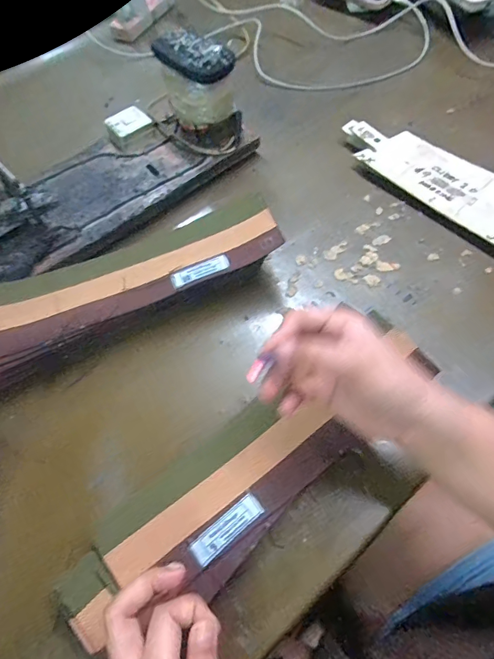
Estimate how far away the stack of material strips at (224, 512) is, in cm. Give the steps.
Endpoints: (73, 635), (340, 423)
Physical span: about 26.8 cm
Apparent span = sqrt((340 - 73)^2 + (635 - 423)^2) = 341 px
Focal length: about 410 px
Distance = focal length * physical span / apparent span = 410 * 26.8 / 341 = 32.2 cm
